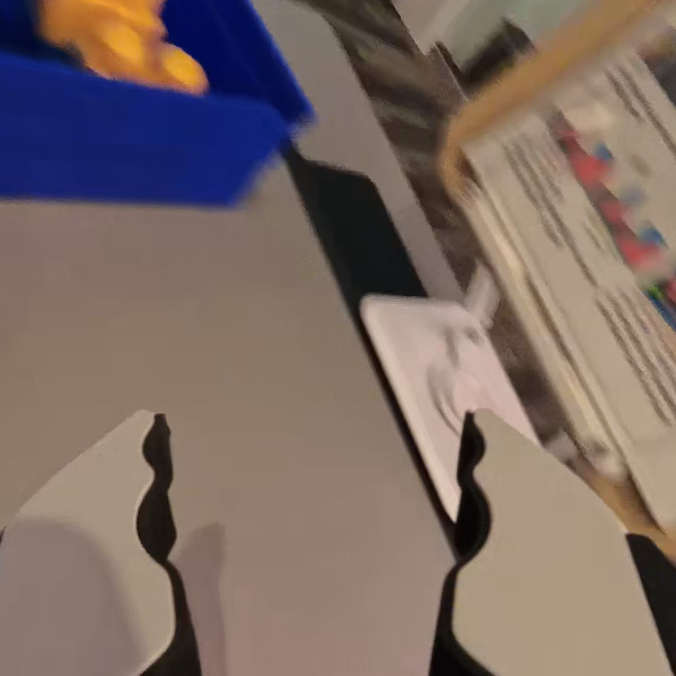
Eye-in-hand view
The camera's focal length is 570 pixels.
From the lens, the spot at pixel <431, 387> is about 51.1 cm away.
The range from the camera to the spot at pixel <527, 371> is 75.8 cm.
How much farther the spot at pixel <615, 260> is than the spot at pixel <99, 478> from the camera: 27.6 cm.
The spot at pixel <53, 13> sits 40.0 cm from the camera.
Taking the spot at pixel <162, 614> as the reference, the spot at pixel <344, 326> is farther away by 42.3 cm.
Straight-line distance, the spot at pixel <53, 13> to the spot at pixel <615, 260>: 38.3 cm.
